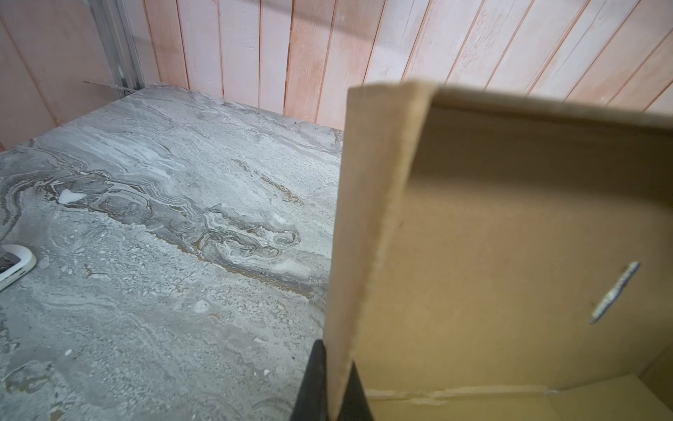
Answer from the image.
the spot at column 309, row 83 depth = 0.43 metres.
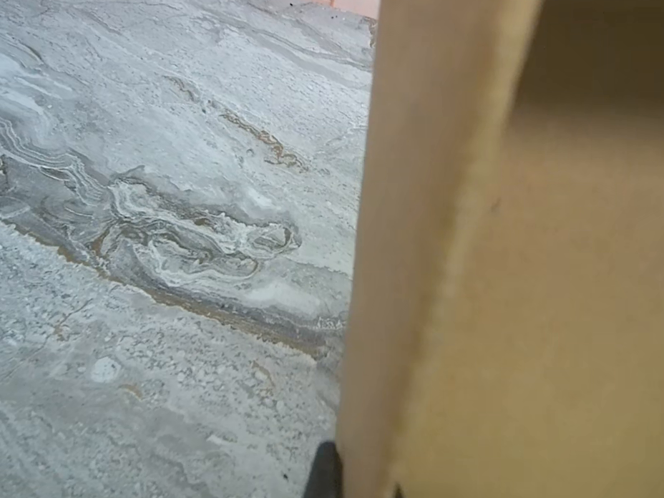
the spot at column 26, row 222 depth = 0.24 metres.
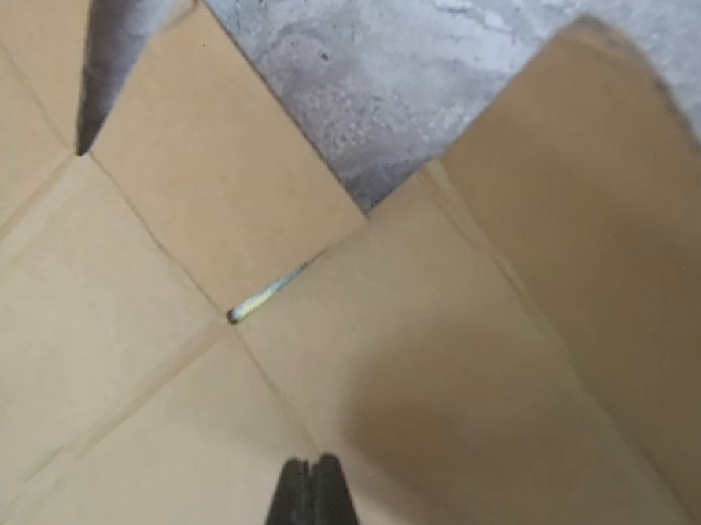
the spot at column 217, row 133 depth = 0.11 metres.
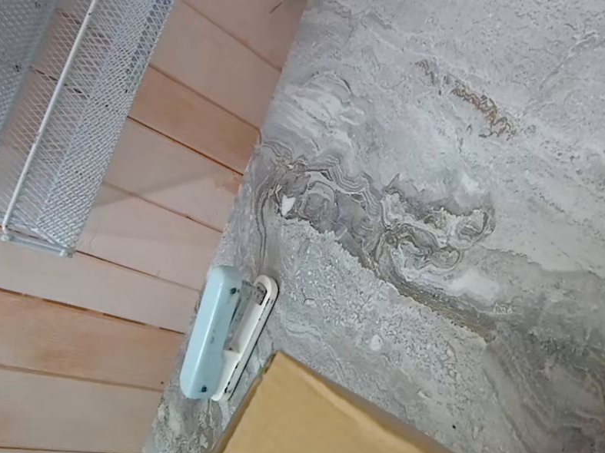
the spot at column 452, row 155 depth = 0.34 metres.
